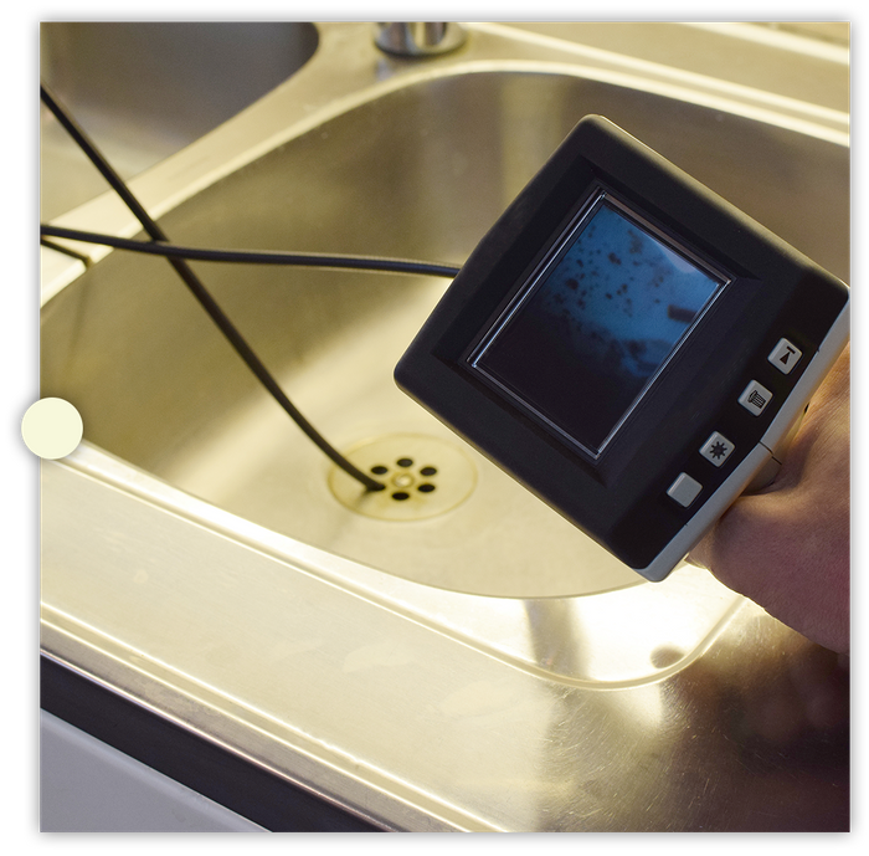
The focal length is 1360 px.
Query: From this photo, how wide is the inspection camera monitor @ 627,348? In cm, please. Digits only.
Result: 10.5
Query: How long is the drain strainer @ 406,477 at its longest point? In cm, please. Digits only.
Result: 7.1
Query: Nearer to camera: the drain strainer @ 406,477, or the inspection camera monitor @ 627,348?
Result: inspection camera monitor
